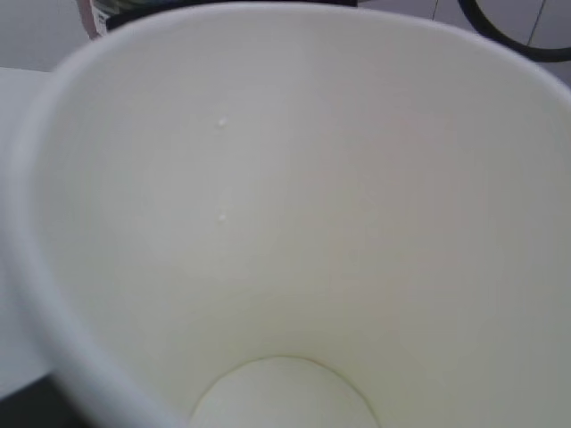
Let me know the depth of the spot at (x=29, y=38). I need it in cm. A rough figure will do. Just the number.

49

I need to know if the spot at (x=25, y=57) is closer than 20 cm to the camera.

No

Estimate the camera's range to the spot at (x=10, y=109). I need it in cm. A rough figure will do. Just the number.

38

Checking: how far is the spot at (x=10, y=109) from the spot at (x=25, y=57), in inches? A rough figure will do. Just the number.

6

